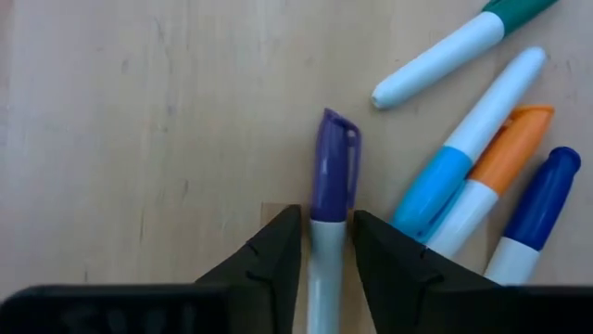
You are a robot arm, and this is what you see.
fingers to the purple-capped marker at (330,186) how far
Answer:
The gap is 0.8 inches.
